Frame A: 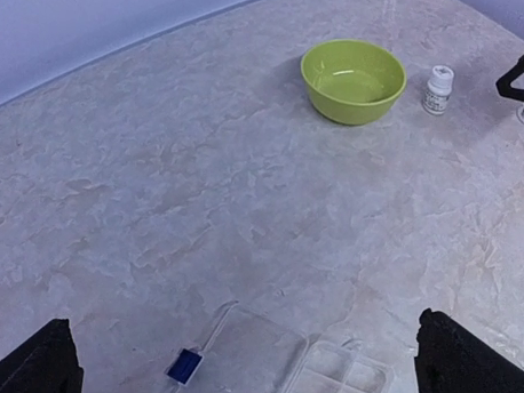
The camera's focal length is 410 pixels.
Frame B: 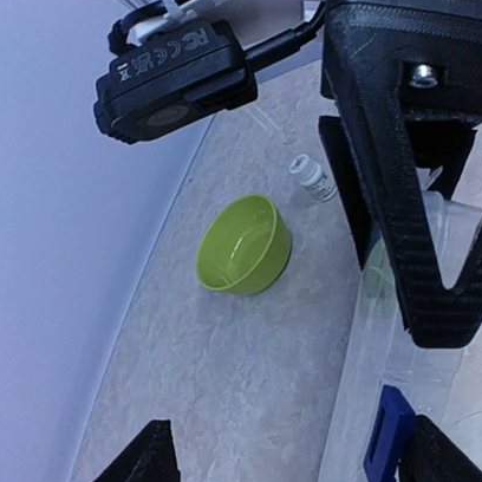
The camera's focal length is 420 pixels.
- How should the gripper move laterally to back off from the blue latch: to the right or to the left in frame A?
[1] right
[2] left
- 1
